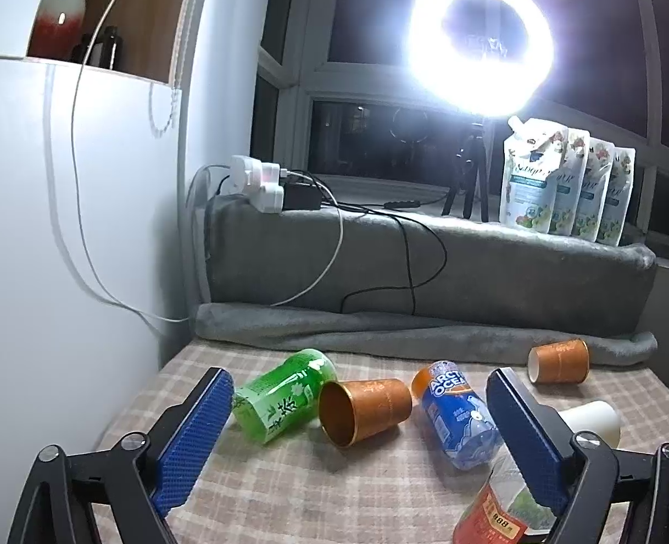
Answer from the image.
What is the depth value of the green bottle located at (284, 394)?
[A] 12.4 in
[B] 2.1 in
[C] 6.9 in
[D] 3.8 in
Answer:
[A] 12.4 in
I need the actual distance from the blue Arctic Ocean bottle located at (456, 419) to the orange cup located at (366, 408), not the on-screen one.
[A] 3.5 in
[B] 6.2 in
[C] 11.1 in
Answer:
[A] 3.5 in
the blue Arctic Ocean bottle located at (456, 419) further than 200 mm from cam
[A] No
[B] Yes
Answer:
[B] Yes
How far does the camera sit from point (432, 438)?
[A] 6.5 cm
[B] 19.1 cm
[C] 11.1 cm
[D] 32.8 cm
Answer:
[D] 32.8 cm
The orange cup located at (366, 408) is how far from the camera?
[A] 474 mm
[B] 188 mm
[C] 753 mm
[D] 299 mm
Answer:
[D] 299 mm
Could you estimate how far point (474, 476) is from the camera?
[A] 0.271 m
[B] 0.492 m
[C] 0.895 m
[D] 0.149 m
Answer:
[A] 0.271 m
